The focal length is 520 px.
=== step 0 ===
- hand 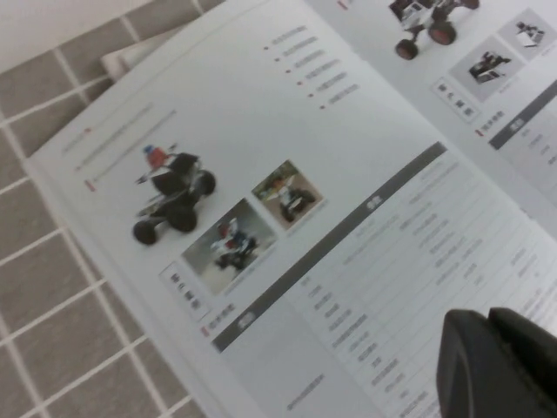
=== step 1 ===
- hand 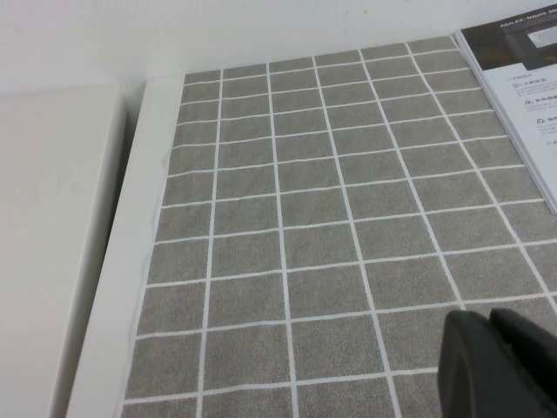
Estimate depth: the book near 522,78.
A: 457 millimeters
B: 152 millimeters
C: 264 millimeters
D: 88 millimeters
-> A
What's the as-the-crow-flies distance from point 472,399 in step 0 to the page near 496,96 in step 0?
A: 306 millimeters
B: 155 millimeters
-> A
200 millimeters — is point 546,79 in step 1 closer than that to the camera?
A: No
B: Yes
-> A
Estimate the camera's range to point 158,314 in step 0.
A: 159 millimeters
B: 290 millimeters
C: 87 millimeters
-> B
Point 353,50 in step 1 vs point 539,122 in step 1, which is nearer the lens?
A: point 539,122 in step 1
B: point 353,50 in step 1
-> A
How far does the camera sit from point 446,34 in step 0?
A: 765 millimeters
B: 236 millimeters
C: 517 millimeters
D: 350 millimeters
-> D
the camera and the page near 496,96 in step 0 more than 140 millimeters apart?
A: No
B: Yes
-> B
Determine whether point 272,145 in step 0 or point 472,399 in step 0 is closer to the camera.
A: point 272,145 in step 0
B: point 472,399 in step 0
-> B
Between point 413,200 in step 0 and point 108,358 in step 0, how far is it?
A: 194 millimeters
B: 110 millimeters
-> A
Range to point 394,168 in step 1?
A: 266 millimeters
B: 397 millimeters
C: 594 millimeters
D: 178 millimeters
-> B
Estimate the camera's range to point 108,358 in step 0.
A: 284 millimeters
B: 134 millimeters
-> A
